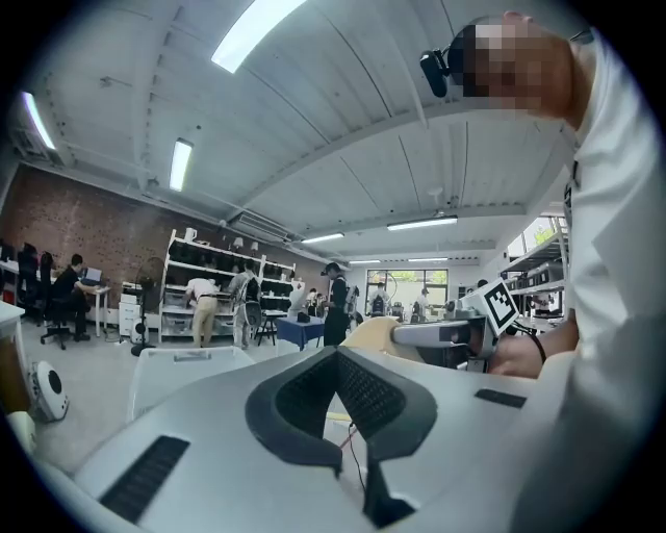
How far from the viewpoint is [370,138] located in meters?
1.245

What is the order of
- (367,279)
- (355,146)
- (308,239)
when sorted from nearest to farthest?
(355,146) → (308,239) → (367,279)

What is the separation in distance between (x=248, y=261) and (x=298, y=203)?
171.1 centimetres

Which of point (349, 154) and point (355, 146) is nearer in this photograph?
point (355, 146)

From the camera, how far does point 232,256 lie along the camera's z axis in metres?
3.034

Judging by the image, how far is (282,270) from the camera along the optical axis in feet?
13.502

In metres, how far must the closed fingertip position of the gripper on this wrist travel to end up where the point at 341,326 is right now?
2.029

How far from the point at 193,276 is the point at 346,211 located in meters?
3.472

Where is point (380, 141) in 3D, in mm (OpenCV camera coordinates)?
(523, -1377, 1394)

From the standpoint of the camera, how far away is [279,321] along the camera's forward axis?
2249 millimetres

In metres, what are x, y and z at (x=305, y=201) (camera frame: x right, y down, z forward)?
(-0.504, -1.256, 2.819)

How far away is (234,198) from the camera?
2.755m

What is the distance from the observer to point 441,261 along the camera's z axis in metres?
4.426

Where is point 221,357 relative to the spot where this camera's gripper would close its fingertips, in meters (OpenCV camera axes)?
(-0.523, 0.365, 0.472)

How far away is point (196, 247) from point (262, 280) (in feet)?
5.427

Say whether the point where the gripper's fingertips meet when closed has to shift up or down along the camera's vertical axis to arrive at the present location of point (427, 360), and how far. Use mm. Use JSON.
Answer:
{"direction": "down", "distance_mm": 81}

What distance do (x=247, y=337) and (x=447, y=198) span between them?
4263 millimetres

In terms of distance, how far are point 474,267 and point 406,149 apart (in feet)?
15.397

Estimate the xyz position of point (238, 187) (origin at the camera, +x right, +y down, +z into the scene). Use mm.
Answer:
(-1675, -1437, 2405)

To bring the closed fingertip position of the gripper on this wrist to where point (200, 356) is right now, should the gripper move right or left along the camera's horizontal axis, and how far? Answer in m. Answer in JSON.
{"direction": "left", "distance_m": 0.586}

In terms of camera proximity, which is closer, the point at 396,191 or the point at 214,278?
the point at 396,191

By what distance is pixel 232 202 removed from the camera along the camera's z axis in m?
2.904

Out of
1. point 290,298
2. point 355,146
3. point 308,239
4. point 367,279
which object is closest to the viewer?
point 355,146

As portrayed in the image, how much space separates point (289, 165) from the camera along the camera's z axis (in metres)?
1.892

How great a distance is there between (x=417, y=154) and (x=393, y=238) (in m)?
2.736

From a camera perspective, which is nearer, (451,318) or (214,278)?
(451,318)

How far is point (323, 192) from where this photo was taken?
97.79 inches
